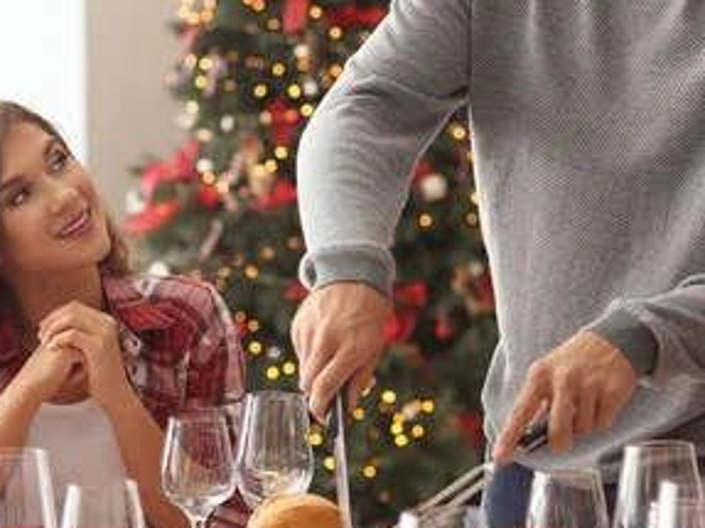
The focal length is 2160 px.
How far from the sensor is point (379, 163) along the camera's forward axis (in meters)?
2.81

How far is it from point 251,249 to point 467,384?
0.61m

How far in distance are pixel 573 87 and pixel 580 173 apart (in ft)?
0.37

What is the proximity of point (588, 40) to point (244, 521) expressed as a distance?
2.68 ft

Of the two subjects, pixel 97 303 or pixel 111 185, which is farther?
pixel 111 185

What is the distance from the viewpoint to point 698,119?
8.75 feet

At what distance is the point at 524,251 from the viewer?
9.18ft

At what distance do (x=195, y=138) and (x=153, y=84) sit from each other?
34 cm

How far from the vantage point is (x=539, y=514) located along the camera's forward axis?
193cm

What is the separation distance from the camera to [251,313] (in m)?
5.10

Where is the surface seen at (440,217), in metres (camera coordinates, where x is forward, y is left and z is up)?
(5.07, -0.21, 0.11)

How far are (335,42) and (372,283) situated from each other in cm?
260

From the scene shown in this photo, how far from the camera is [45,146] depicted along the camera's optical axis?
321 centimetres

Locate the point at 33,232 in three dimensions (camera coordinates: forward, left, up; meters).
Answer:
(3.12, 0.46, 0.05)

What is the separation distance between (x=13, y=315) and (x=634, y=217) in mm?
1008

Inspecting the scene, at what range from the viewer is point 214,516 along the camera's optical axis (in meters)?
2.98

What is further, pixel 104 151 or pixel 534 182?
pixel 104 151

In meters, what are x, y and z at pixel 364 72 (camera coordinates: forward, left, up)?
(2.89, -0.02, 0.26)

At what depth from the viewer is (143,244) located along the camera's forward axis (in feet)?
17.0

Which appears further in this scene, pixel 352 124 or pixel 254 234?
pixel 254 234

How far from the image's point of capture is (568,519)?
192 centimetres
